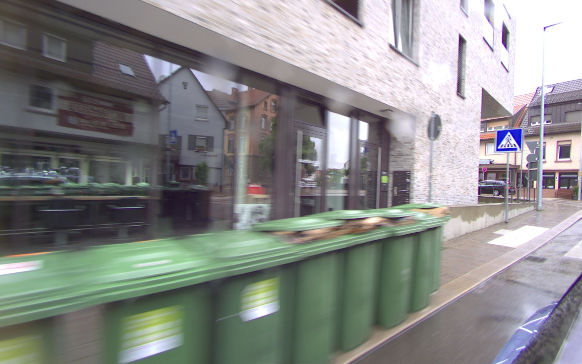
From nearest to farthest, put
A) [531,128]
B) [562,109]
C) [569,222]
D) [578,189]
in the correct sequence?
[569,222], [578,189], [562,109], [531,128]

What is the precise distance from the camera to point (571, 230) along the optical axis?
8.66 meters

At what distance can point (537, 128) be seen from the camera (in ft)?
107

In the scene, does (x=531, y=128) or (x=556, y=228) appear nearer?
(x=556, y=228)

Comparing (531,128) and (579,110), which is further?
(531,128)

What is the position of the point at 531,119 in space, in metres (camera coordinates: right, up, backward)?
(27.00, 6.30, -33.22)

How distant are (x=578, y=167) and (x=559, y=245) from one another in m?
30.7

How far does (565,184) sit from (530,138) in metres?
5.92

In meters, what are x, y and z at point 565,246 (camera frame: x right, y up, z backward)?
(6.33, -1.49, -6.83)

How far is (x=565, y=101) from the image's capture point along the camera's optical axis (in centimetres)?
3031

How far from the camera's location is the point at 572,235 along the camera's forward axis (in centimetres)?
816

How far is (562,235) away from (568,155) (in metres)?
35.3

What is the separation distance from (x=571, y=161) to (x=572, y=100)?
586cm

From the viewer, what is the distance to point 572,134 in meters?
29.3

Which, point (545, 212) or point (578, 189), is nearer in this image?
point (545, 212)

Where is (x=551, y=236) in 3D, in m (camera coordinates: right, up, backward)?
(6.84, -1.44, -7.78)

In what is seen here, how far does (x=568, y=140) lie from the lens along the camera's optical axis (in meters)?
29.6

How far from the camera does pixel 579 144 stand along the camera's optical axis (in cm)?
2880

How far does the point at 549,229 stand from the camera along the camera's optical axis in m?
8.75

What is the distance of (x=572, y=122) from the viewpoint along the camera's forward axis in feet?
96.8

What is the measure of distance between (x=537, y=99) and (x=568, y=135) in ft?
23.4

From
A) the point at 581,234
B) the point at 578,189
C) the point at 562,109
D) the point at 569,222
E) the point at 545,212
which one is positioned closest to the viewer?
the point at 581,234

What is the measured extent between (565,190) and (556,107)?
8.27 m
